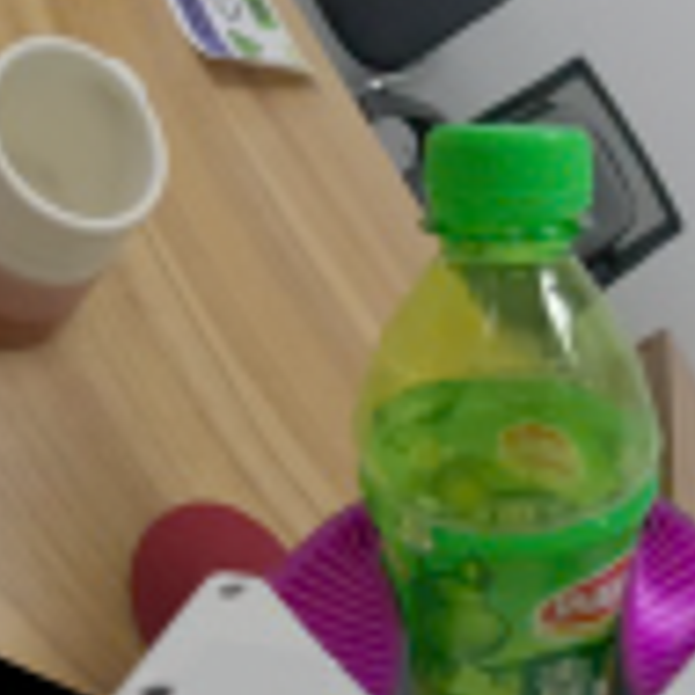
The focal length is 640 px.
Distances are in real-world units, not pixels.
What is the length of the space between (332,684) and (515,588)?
33mm

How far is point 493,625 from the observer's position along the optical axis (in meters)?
0.098

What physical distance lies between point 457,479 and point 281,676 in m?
0.040

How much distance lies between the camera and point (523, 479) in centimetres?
8.8

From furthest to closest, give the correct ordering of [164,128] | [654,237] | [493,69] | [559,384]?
[493,69]
[654,237]
[164,128]
[559,384]

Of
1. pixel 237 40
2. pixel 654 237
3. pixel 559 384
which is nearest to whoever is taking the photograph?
pixel 559 384

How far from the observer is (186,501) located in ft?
0.826

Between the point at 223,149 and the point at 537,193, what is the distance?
30.8 cm

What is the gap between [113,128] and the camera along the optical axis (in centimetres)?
21.2

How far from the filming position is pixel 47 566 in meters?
0.193

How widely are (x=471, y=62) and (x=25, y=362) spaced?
1.432m

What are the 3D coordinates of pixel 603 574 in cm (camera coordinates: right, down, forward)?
(3.9, 3.9, 9.4)

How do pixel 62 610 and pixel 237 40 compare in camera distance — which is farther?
pixel 237 40

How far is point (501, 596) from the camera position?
95mm

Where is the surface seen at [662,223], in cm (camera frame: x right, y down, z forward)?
(61.1, -23.4, 112.5)

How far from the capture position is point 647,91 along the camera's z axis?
1.270 meters

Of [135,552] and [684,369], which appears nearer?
[135,552]

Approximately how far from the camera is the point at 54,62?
0.184 meters

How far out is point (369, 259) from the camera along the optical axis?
443 mm

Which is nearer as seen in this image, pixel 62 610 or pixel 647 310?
pixel 62 610

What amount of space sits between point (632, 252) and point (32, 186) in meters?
1.109

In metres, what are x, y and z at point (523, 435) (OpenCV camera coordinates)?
(0.024, 0.013, 0.087)

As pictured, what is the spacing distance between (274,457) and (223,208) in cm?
13.8
